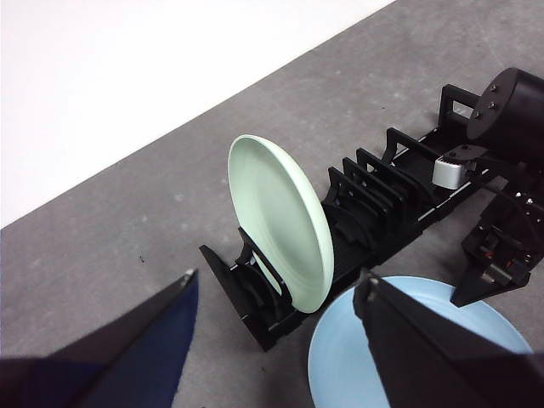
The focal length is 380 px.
(1) Is the blue plate at x=348, y=360 located on the left relative to the gripper in this image?
Solution: No
(2) I'm the arm. In my wrist camera, how far is the blue plate at x=348, y=360 above or below where I'm pointing? Report lengths in m. No need to be exact. Positive means up.
Solution: -0.23
(3) Looking at this frame, should the TCP go left to align with the rack at x=374, y=195?
Solution: No
(4) In 3D, how far are the fingertips from the green plate at x=277, y=217? Report lengths in m. No need to be exact.
Solution: 0.32
